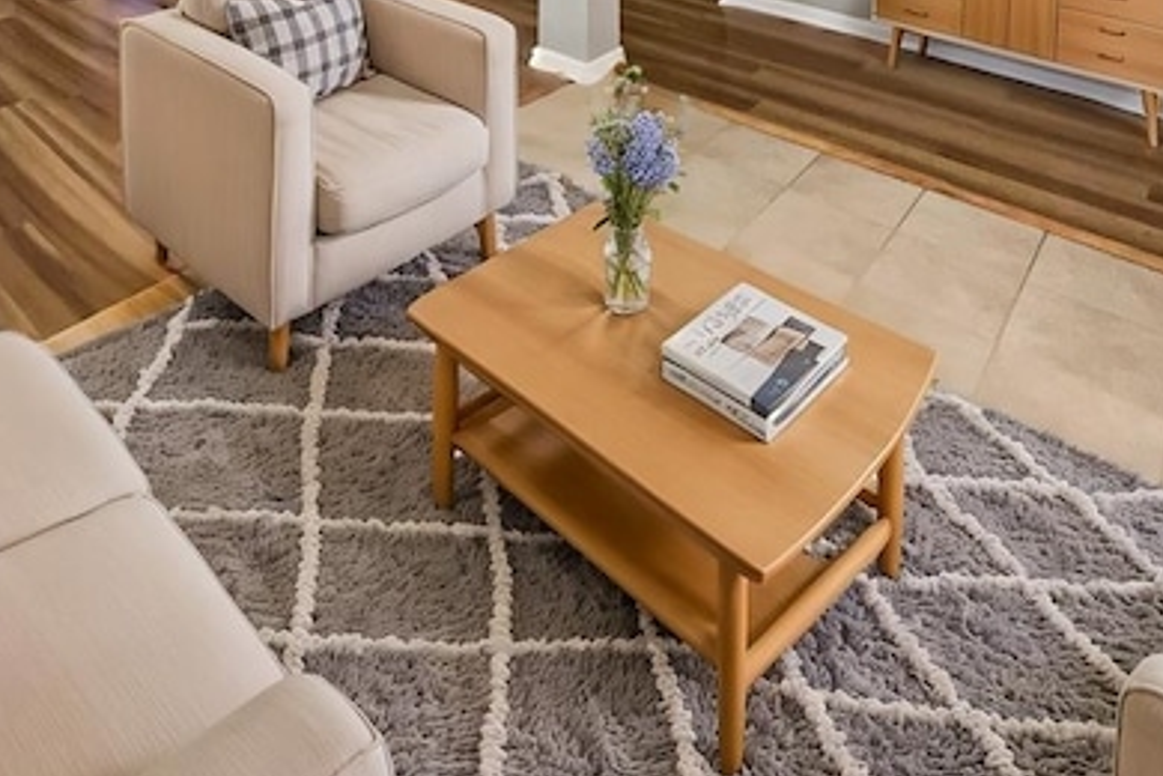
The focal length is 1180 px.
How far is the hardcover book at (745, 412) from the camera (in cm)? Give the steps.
Opposite edges: (662, 370), (844, 369)
True size ~ 30.9 cm
Size in the image = sqrt((844 - 662)**2 + (370 - 369)**2) = 182 px
Depth = focal length * true size / size in the image = 1180 * 30.9 / 182 = 200.3 cm
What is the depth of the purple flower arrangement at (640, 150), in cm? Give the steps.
Opposite edges: (621, 64), (630, 238)
True size ~ 32.2 cm
Size in the image = sqrt((630 - 621)**2 + (238 - 64)**2) = 174 px
Depth = focal length * true size / size in the image = 1180 * 32.2 / 174 = 218.4 cm
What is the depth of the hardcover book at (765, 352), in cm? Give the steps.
Opposite edges: (689, 320), (817, 393)
True size ~ 26.0 cm
Size in the image = sqrt((817 - 689)**2 + (393 - 320)**2) = 147 px
Depth = focal length * true size / size in the image = 1180 * 26.0 / 147 = 208.7 cm
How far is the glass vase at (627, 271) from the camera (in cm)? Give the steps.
Opposite edges: (635, 229), (636, 313)
True size ~ 16.4 cm
Size in the image = sqrt((636 - 635)**2 + (313 - 229)**2) = 84 px
Depth = focal length * true size / size in the image = 1180 * 16.4 / 84 = 230.4 cm
